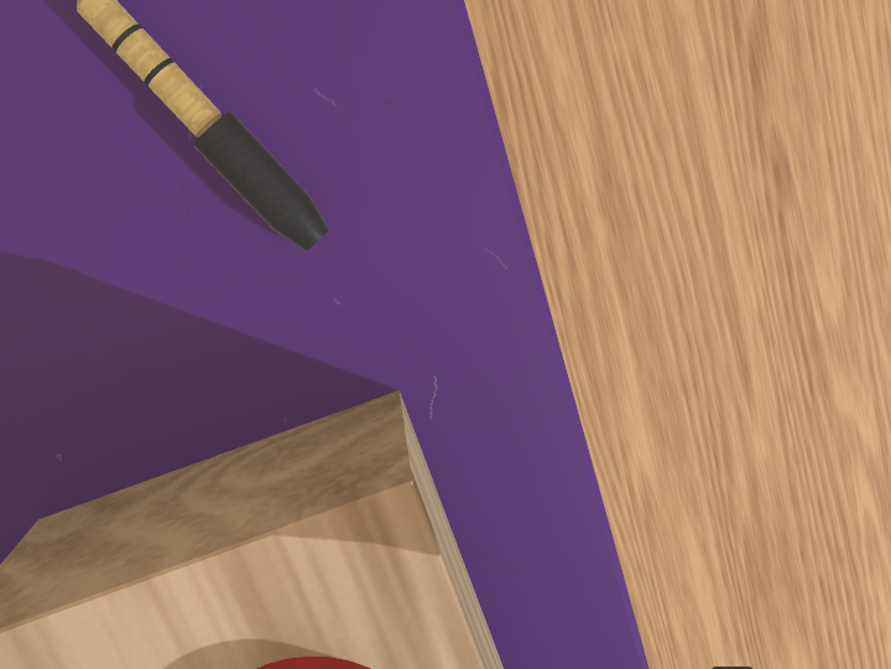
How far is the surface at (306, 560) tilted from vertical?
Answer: 90 degrees
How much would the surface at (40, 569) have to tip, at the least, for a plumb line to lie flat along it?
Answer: 0 degrees
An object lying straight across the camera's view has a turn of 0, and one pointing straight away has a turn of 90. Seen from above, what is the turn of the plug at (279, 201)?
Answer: 49 degrees
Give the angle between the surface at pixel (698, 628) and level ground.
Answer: 0 degrees
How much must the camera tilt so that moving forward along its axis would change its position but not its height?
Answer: 75 degrees
